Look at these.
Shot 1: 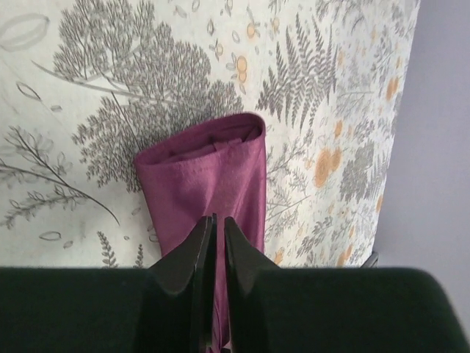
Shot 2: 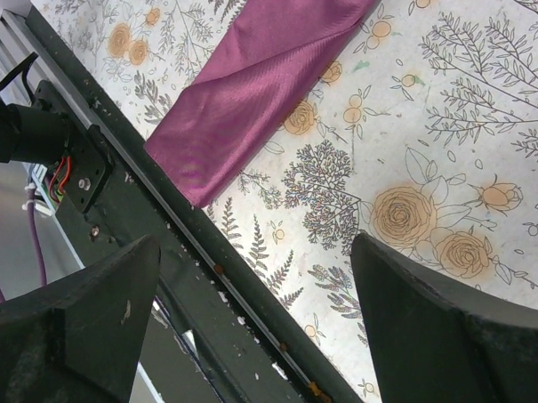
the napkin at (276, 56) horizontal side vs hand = right
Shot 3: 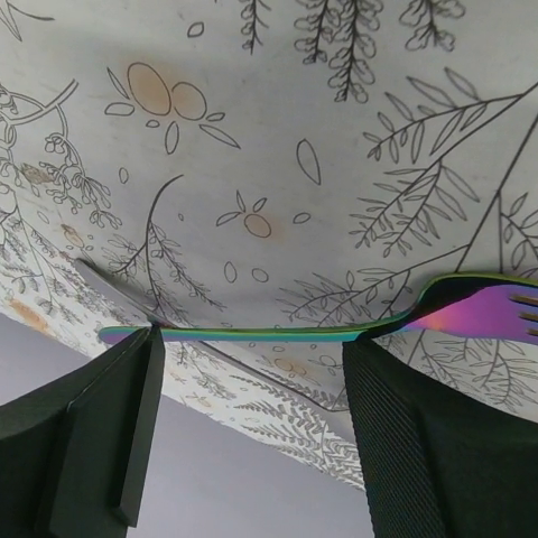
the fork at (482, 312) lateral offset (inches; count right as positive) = +2
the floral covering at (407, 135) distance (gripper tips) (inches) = 3
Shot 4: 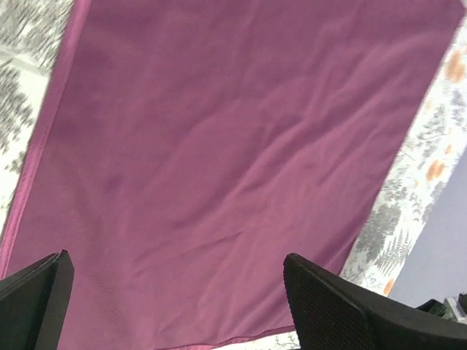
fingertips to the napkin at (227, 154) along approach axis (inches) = 6
